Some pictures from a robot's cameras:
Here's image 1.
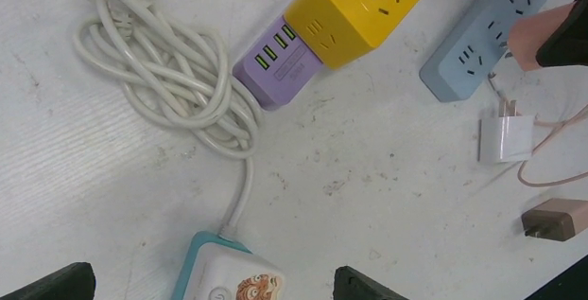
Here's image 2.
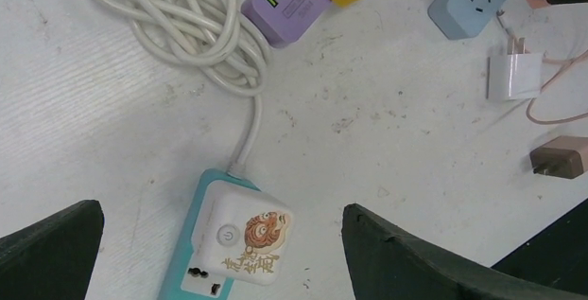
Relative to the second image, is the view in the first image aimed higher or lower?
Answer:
higher
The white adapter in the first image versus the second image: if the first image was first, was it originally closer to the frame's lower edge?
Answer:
yes
